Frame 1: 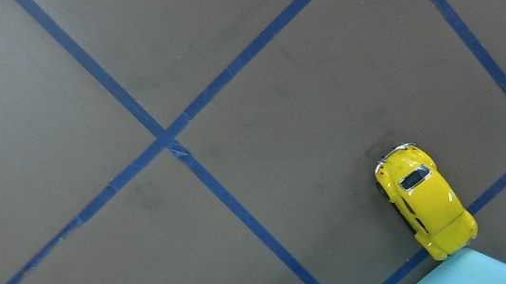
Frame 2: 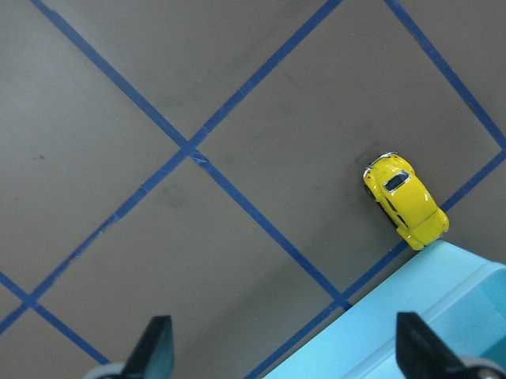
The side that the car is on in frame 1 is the right.
